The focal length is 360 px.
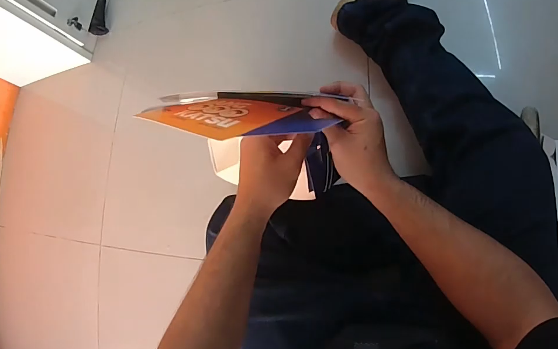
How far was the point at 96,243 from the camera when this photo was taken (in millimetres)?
767

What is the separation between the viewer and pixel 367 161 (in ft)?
1.274

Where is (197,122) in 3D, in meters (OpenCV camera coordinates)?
(-0.087, -0.055, 0.372)

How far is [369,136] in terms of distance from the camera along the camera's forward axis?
39.0cm

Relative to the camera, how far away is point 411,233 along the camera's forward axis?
0.364m

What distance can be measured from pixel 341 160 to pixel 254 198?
108 mm

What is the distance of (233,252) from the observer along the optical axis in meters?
0.365

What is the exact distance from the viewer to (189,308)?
35.3cm

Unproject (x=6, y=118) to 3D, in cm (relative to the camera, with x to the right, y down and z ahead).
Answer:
(-97.1, -21.2, 100.0)

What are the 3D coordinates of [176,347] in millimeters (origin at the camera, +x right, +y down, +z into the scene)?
(-107, 180, 332)

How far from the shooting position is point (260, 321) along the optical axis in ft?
1.467

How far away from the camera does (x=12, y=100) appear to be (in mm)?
1018

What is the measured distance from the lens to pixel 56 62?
2.182 m
